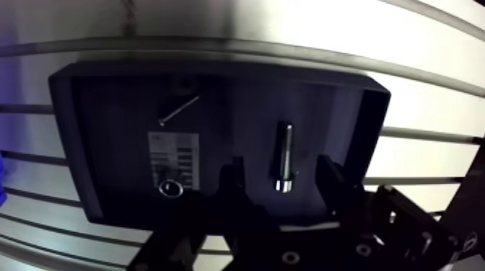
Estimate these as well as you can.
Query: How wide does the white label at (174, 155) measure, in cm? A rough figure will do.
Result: 4 centimetres.
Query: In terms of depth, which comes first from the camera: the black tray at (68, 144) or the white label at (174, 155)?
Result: The black tray.
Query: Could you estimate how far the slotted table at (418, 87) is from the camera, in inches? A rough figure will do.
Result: 7 inches.
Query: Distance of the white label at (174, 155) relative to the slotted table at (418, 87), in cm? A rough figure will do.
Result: 19 centimetres.
